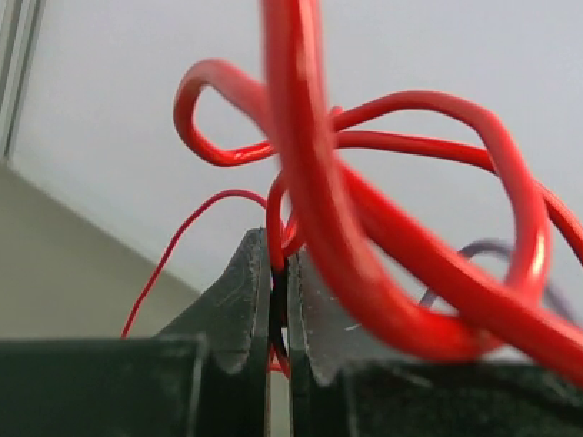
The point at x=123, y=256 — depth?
Estimated at 27.3 in.
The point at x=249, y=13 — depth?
Estimated at 22.0 in.
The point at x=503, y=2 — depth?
Estimated at 18.9 in.
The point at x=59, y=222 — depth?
Estimated at 27.0 in.
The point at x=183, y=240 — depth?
Estimated at 28.6 in.
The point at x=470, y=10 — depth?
Estimated at 19.4 in.
